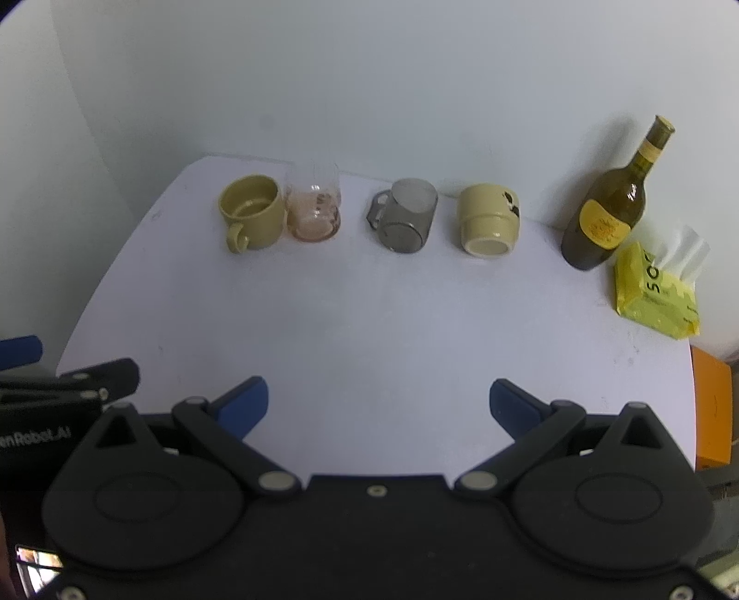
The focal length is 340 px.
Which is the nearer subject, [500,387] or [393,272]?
[500,387]

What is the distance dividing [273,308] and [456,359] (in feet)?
0.759

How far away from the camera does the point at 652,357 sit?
0.407 metres

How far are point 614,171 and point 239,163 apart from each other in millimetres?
606

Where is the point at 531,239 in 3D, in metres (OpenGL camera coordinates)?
(0.244, 0.090, -0.502)

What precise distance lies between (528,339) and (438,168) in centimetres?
28.7

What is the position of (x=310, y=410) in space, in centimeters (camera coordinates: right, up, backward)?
(-7.4, -12.4, -35.7)

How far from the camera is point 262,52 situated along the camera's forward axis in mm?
387

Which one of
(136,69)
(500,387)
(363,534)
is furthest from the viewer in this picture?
(136,69)

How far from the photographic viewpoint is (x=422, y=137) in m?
0.464

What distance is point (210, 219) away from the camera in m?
0.487

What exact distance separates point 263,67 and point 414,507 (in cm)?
55.0

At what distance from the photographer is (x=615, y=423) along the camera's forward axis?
67mm

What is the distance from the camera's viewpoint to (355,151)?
51.3 centimetres

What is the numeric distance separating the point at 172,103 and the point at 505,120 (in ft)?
1.874

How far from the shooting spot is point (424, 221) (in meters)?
0.437

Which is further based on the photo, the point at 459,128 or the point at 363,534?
the point at 459,128

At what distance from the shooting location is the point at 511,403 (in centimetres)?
10.5

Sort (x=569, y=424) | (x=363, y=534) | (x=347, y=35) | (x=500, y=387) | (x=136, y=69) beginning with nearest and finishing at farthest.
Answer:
(x=363, y=534) < (x=569, y=424) < (x=500, y=387) < (x=347, y=35) < (x=136, y=69)

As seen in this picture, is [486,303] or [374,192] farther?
[374,192]

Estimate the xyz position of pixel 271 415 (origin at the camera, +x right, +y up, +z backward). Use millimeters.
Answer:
(-117, -131, -350)

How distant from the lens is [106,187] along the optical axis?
0.692 metres

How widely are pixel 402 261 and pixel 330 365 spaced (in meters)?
0.170
